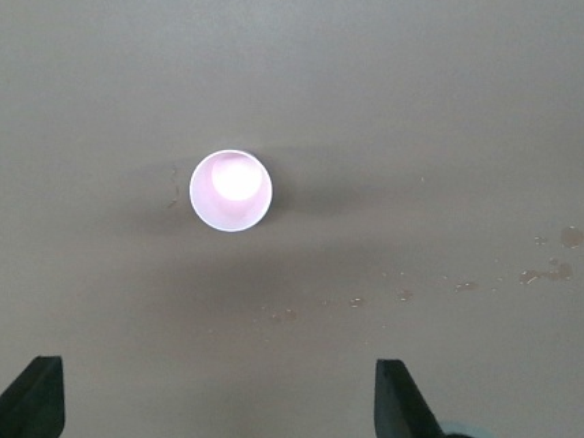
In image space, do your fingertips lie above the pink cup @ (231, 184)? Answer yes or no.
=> no
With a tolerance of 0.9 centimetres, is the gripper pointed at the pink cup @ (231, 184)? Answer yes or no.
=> no
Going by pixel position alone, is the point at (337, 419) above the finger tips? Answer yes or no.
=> no
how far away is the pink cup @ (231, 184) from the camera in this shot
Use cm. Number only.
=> 56
